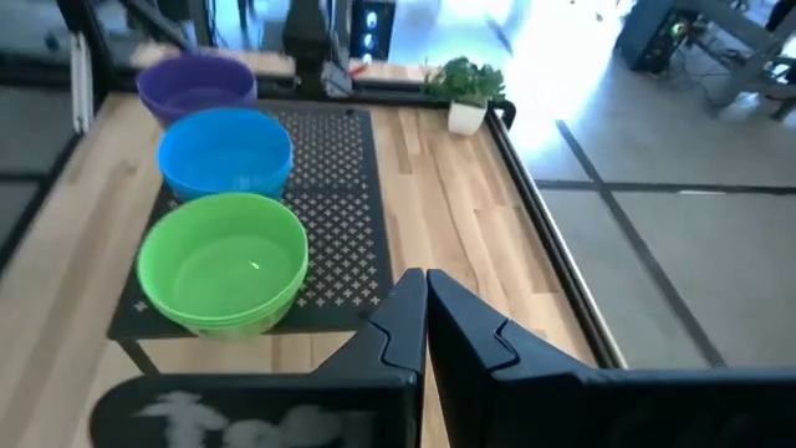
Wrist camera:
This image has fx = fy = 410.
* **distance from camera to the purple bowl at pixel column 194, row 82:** 0.483m
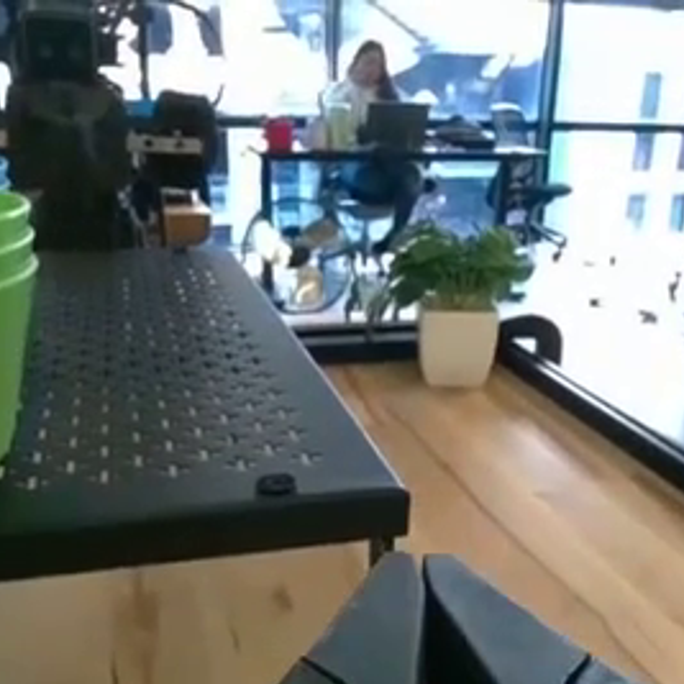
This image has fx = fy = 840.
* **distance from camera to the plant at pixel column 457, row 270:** 0.667m
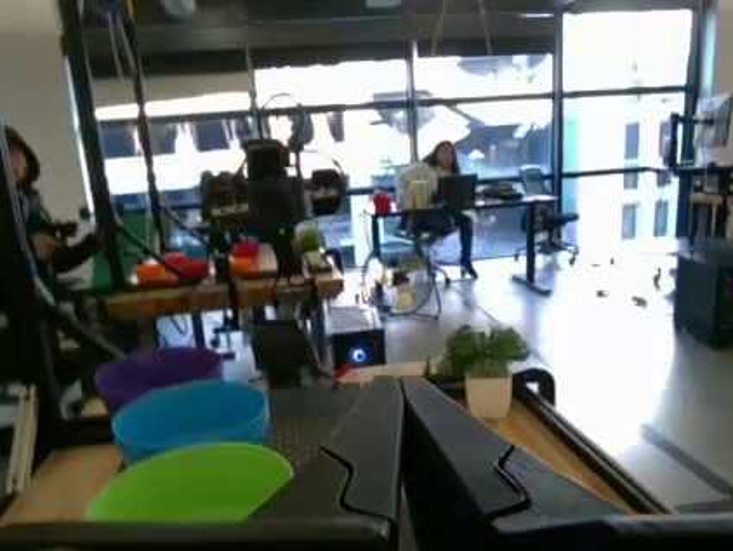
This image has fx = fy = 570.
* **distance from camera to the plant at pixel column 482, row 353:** 0.809m
